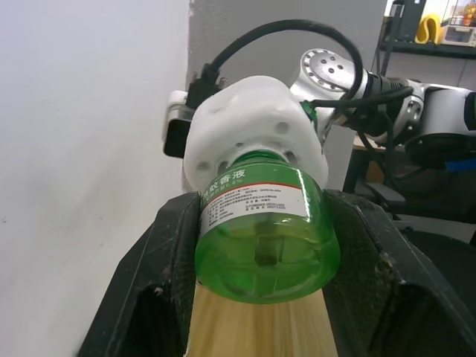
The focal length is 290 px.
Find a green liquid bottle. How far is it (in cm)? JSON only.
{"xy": [268, 247], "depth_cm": 7.2}
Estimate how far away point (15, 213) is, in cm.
20.9
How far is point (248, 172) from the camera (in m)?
0.09
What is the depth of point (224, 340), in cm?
36.5
